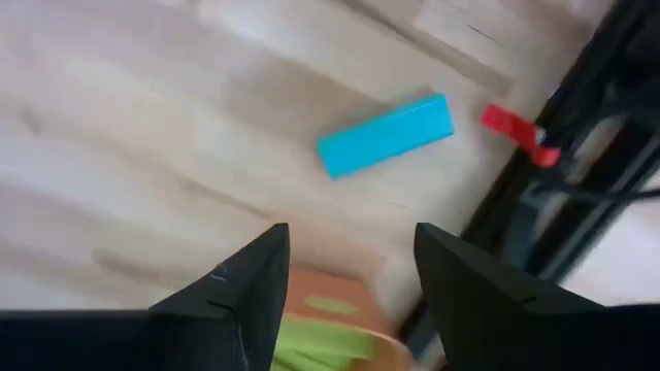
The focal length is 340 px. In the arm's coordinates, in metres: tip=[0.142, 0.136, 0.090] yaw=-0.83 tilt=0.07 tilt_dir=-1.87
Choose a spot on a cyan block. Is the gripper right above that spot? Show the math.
Cyan block: pixel (385, 136)
Going straight down, the gripper lands at: (340, 150)
Error right in the image ≈ 0.025 m
Error up in the image ≈ 0.008 m
Image right, in the arm's axes = (cos(yaw), sin(yaw)) = (cos(-0.83), sin(-0.83)) = (0.675, -0.738)
Image up, in the arm's axes = (-sin(yaw), cos(yaw)) = (0.738, 0.675)
Move = error right × image right + error up × image up = 0.025 × (0.675, -0.738) + 0.008 × (0.738, 0.675) = (0.023, -0.013) m
New position = tip + move = (0.142, 0.136) + (0.023, -0.013) = (0.165, 0.123) m
Length of the move = √(0.023² + (-0.013)²) = 0.026 m
Lined up (within 0.02 m)? 0.026 ≥ 0.02, so no
